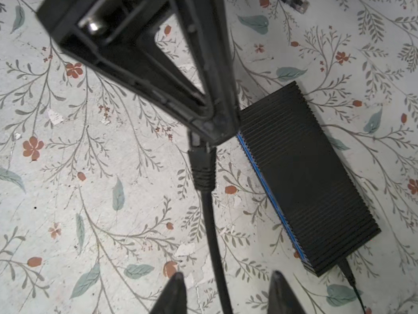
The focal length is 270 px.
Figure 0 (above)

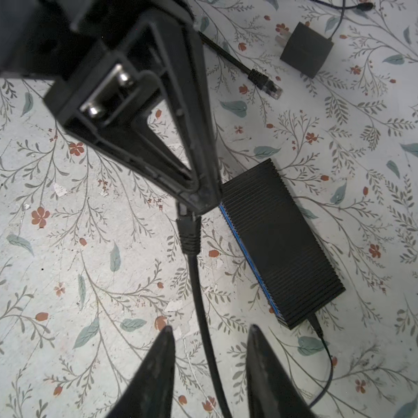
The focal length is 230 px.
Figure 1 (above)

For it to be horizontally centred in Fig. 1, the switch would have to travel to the left.
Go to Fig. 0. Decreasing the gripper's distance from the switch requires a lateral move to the right.
